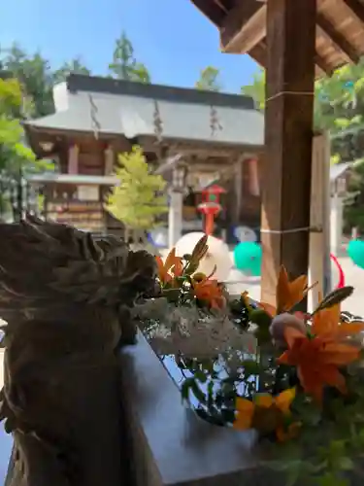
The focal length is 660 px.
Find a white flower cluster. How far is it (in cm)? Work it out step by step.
Position in the image: (190, 330)
Endpoints: (135, 315), (255, 346)
Size in pixels = √((255 - 135)² + (346 - 315)²) = 124 px
True size ≈ 38.0 cm
Depth = focal length · true size / size in pixels = 660 · 38.0 / 124 = 202.3 cm
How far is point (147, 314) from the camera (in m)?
2.066
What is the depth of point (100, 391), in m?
1.892
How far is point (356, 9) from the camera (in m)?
2.621
